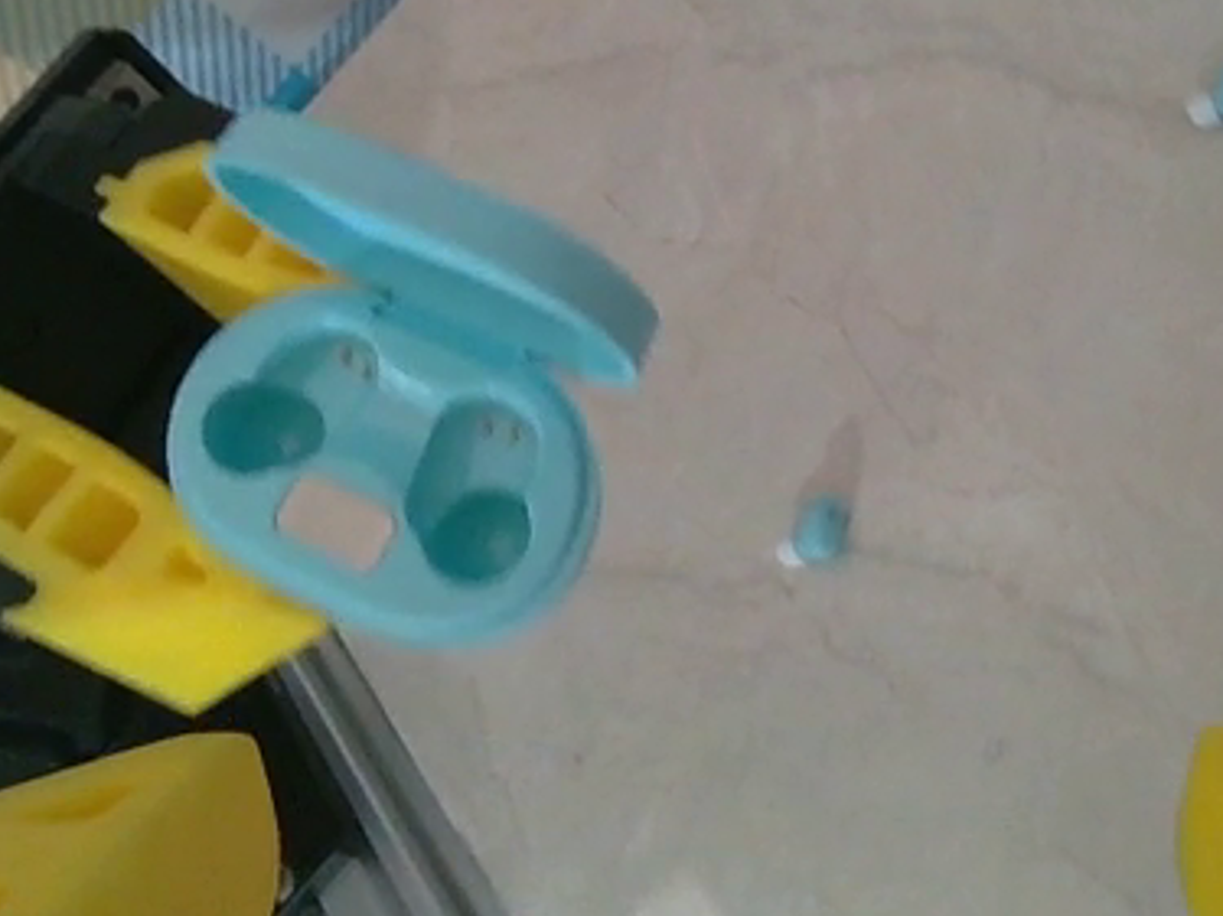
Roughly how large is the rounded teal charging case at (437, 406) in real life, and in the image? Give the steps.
Actual span ≈ 5.4 cm
Edge pixels: (216, 338), (596, 456)
Apparent span = √((596 - 216)² + (456 - 338)²) = 398 px
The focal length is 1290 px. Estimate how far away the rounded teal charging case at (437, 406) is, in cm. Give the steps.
Distance from the camera = focal length · actual span / apparent span = 1290 · 5.4 / 398 = 17.5 cm
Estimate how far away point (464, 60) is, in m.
0.659
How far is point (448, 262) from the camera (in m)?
0.145
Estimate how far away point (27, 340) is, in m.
0.207
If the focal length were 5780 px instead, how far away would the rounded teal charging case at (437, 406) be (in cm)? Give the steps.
Distance from the camera = focal length · actual span / apparent span = 5780 · 5.4 / 398 = 78.4 cm
